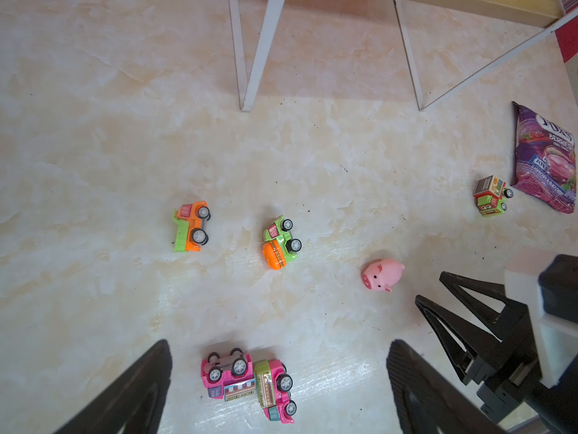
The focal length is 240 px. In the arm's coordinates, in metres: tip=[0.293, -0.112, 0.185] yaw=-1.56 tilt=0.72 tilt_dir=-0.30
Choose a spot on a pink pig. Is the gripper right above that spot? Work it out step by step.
Pink pig: pixel (381, 275)
Where the gripper would land: (236, 299)
Gap right in the picture ≈ 0.167 m
Gap up in the picture ≈ 0.022 m
Picture right, in the arm's axes = (cos(yaw), sin(yaw)) = (cos(-1.56), sin(-1.56)) = (0.011, -1.000)
Picture up, in the arm's axes = (-sin(yaw), cos(yaw)) = (1.000, 0.011)
Move = gap right × picture right + gap up × picture up = 0.167 × (0.011, -1.000) + 0.022 × (1.000, 0.011) = (0.024, -0.167) m
Target = tip + move = (0.293, -0.112) + (0.024, -0.167) = (0.317, -0.279) m
Length of the move = √(0.024² + (-0.167)²) = 0.169 m
Lined up (within 0.02 m)? 0.169 ≥ 0.02, so no
